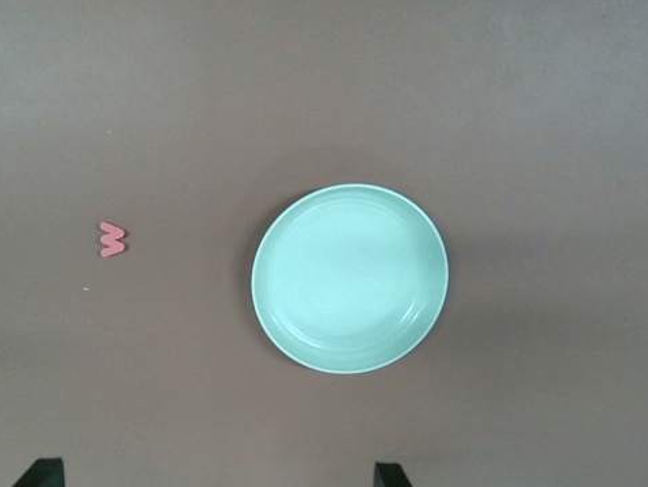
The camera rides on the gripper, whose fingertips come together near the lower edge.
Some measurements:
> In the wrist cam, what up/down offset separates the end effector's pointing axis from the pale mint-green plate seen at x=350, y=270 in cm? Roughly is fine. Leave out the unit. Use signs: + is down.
-3
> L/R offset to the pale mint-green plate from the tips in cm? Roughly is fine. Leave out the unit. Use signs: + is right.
11
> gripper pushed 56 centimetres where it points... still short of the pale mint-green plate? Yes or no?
no
